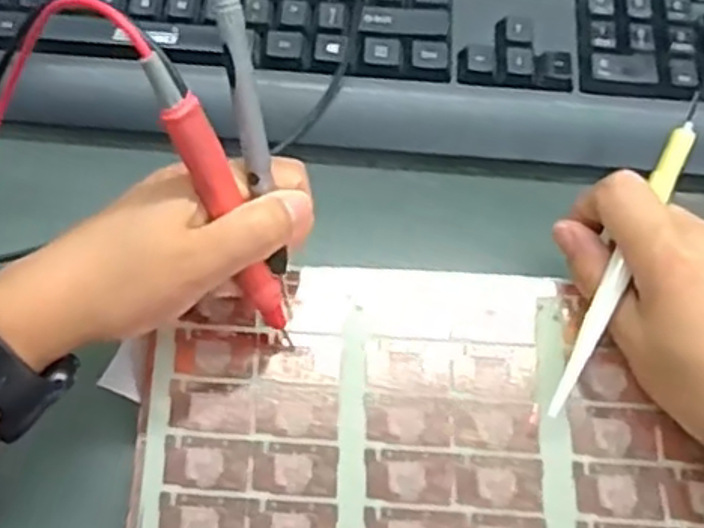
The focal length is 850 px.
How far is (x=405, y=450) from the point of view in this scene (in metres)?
0.360

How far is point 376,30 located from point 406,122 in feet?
0.157

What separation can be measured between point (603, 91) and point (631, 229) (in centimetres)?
11.2

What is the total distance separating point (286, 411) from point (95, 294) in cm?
10.1

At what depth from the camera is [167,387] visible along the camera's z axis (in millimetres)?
358

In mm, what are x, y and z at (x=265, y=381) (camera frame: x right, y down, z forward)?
(-38, 51, 367)

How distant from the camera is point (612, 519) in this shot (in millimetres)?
361

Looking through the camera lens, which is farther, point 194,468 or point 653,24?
point 653,24

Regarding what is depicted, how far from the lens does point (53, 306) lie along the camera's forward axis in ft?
0.995

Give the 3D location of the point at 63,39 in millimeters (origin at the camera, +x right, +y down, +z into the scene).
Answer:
(-144, -112, 412)

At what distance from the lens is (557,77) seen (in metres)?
0.444

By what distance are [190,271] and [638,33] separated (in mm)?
272

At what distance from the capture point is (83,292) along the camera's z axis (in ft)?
1.004

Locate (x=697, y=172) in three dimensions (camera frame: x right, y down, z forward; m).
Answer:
(0.170, -0.045, 0.461)

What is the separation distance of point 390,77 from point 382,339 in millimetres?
139

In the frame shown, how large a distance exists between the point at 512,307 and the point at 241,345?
0.401 feet

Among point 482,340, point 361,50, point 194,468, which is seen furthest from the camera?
point 361,50

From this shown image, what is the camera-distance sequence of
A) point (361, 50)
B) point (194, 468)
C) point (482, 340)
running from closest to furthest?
point (194, 468) < point (482, 340) < point (361, 50)

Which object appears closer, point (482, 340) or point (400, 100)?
point (482, 340)

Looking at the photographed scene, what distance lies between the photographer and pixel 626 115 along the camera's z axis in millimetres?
444

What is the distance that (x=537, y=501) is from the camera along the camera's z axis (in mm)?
358

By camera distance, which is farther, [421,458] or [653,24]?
[653,24]

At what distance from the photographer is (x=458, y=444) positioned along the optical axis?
0.365 metres
